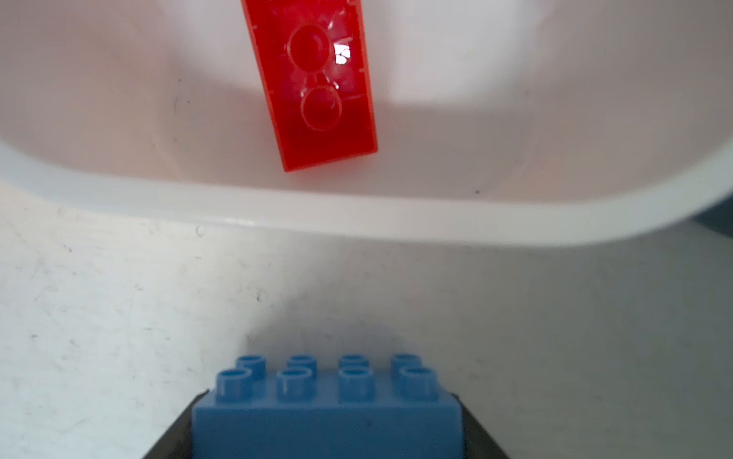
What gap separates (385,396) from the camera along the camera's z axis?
8.2cm

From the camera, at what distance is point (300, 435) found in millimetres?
74

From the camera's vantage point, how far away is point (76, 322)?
0.104 metres

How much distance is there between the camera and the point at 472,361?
0.111m

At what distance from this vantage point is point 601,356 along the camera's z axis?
114mm

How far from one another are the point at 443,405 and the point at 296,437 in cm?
3.5

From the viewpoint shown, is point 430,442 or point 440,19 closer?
point 430,442

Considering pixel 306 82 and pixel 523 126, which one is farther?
pixel 523 126

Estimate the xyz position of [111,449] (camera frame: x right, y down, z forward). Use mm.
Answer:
(-85, 69, 99)

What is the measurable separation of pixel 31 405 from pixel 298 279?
101 millimetres

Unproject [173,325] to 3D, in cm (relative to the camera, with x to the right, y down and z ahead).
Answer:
(-6.7, 3.1, 10.6)

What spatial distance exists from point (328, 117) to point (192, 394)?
0.096m

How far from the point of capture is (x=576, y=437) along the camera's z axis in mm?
110

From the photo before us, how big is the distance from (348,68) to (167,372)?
0.110 m

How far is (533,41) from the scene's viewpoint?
12.1cm

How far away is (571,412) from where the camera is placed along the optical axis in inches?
4.36

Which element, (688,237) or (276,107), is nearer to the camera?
(276,107)

